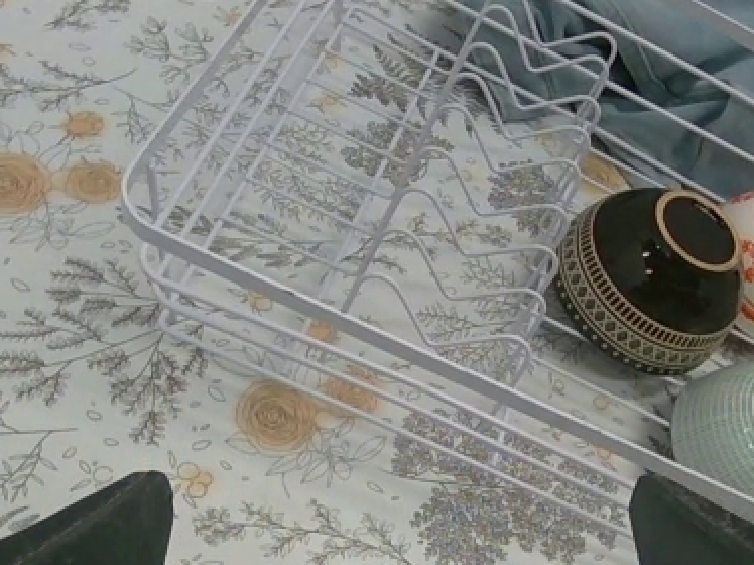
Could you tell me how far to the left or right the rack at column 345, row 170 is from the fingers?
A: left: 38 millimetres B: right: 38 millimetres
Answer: A
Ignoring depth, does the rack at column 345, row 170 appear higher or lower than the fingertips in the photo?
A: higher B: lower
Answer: A
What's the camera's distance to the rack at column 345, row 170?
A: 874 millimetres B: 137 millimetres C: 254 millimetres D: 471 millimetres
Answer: D
